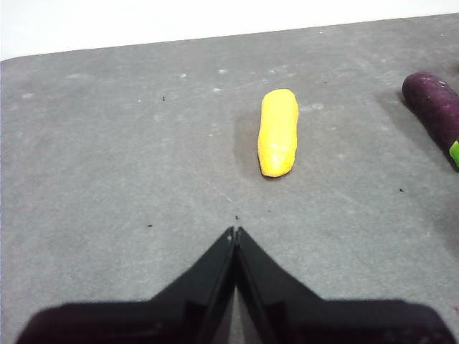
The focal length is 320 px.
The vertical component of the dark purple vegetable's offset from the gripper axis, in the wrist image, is 2 cm up.
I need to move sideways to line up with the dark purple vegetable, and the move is 21 cm right.
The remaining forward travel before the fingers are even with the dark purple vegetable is 24 cm.
